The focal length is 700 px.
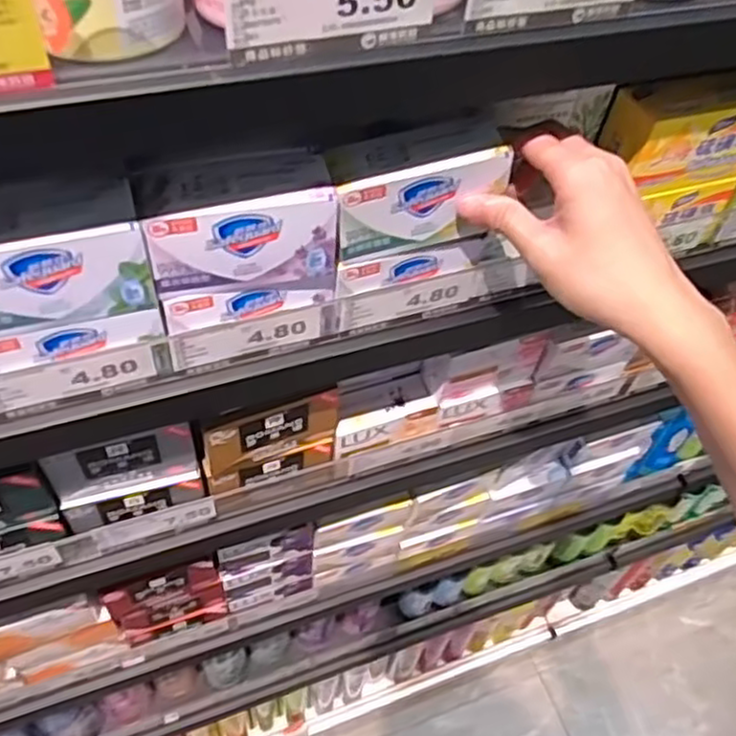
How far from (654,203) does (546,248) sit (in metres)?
0.158

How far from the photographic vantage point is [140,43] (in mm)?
267

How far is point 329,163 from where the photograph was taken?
1.194 ft

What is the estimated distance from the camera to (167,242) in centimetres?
34.3

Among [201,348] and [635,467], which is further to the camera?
[635,467]

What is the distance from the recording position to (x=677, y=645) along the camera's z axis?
5.226 ft

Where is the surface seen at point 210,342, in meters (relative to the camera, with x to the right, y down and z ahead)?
(-0.092, -0.017, 0.411)

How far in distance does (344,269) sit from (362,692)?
115.5 centimetres

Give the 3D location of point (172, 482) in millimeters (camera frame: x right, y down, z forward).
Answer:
(-145, 83, 532)

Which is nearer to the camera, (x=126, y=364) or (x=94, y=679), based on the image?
(x=126, y=364)

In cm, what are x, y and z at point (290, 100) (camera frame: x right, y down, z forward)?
(-5.1, -17.6, 44.3)

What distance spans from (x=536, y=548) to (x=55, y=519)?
76.0cm

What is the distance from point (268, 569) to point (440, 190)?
0.475 m

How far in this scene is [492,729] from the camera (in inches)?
57.96

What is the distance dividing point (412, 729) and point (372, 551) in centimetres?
84.8

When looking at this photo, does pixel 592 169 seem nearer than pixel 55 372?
Yes

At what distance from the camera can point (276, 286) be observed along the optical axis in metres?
0.392

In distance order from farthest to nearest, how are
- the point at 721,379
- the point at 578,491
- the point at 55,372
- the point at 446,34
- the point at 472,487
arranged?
1. the point at 578,491
2. the point at 472,487
3. the point at 55,372
4. the point at 721,379
5. the point at 446,34

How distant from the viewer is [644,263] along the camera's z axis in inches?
13.79

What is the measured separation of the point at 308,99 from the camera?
449mm

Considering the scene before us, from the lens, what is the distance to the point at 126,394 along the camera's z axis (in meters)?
0.422

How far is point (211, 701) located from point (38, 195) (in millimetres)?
879

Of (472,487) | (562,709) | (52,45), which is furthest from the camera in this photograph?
(562,709)
